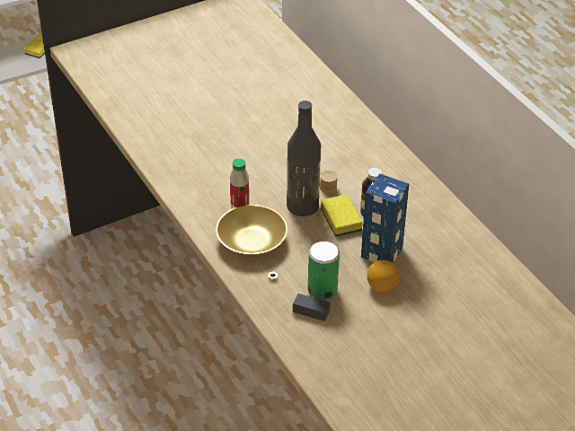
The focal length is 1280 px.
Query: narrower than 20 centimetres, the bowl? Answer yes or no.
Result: Yes
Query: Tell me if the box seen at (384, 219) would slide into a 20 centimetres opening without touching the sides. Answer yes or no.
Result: Yes
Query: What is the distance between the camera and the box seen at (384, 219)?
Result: Approx. 277 centimetres
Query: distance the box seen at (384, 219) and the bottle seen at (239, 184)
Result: Approx. 37 centimetres
